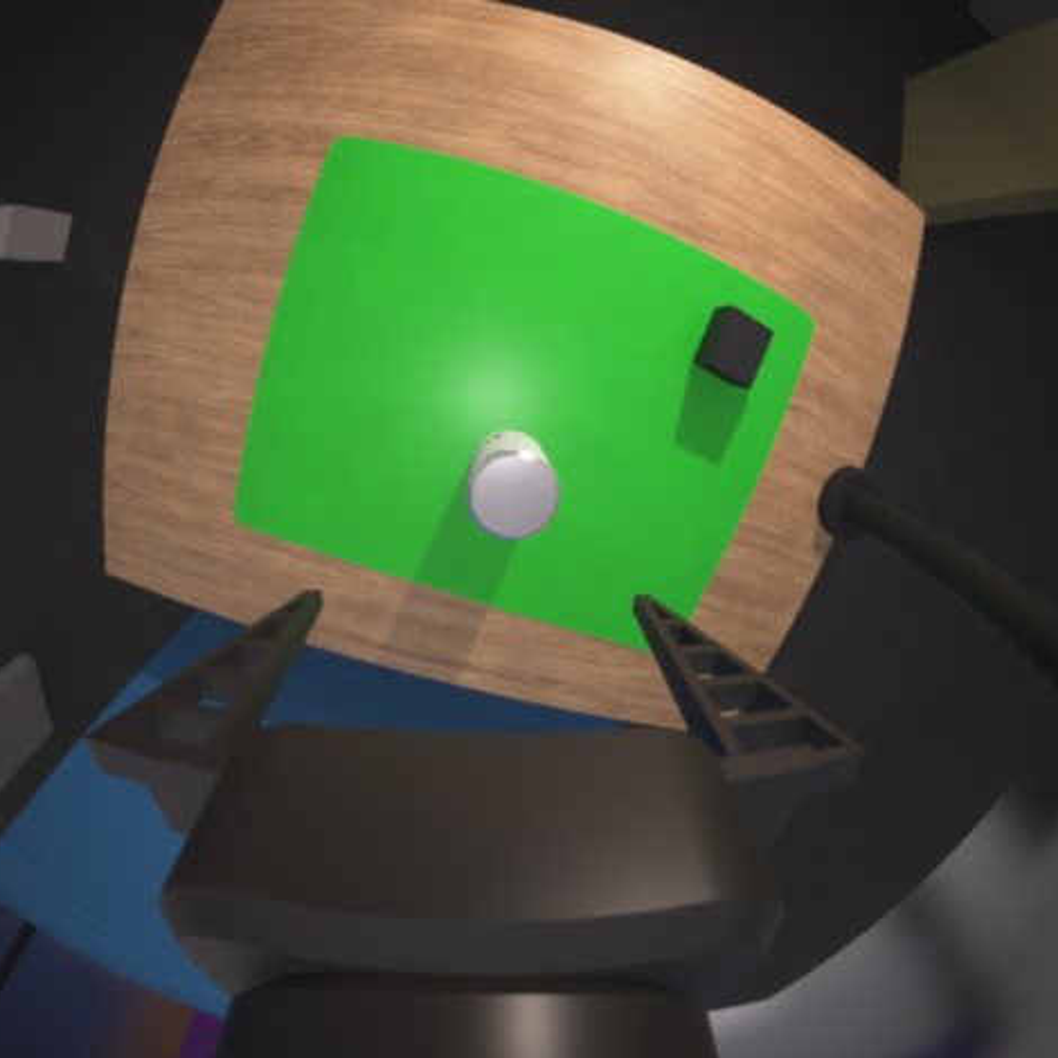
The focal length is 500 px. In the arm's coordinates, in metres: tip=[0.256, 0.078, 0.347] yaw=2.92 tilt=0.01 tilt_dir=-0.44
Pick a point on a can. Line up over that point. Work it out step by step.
Can: pixel (512, 487)
Going straight down, the gripper lands at: (483, 427)
Offset right in the picture: about 0.023 m
Offset up in the picture: about -0.030 m
Picture right, in the arm's axes = (cos(yaw), sin(yaw)) = (cos(2.92), sin(2.92)) = (-0.976, 0.220)
Picture up, in the arm's axes = (-sin(yaw), cos(yaw)) = (-0.220, -0.976)
Move = offset right * picture right + offset up * picture up = 0.023 * (-0.976, 0.220) + (-0.030) * (-0.220, -0.976) = (-0.016, 0.034) m
Target = tip + move = (0.256, 0.078) + (-0.016, 0.034) = (0.240, 0.112) m
Length of the move = sqrt((-0.016)^2 + 0.034^2) = 0.038 m
Lined up before the move (within 0.02 m)? 0.038 >= 0.02, so no
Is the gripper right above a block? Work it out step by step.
Block: pixel (732, 345)
Going straight down, the gripper lands at: (483, 427)
Offset right in the picture: about 0.230 m
Offset up in the picture: about 0.098 m
Picture right, in the arm's axes = (cos(yaw), sin(yaw)) = (cos(2.92), sin(2.92)) = (-0.976, 0.220)
Picture up, in the arm's axes = (-sin(yaw), cos(yaw)) = (-0.220, -0.976)
Move = offset right * picture right + offset up * picture up = 0.230 * (-0.976, 0.220) + 0.098 * (-0.220, -0.976) = (-0.246, -0.045) m
Target = tip + move = (0.256, 0.078) + (-0.246, -0.045) = (0.010, 0.033) m
Length of the move = sqrt((-0.246)^2 + (-0.045)^2) = 0.250 m
Lined up (within 0.02 m)? 0.250 >= 0.02, so no
